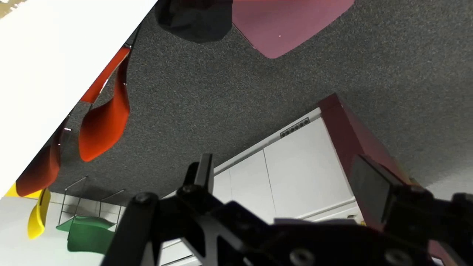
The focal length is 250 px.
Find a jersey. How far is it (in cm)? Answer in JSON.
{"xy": [195, 20], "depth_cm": 63.6}
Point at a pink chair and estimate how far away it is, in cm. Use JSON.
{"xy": [288, 27], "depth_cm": 103.8}
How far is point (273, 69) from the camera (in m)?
1.81
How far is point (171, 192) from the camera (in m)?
3.29
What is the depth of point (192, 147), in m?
2.51
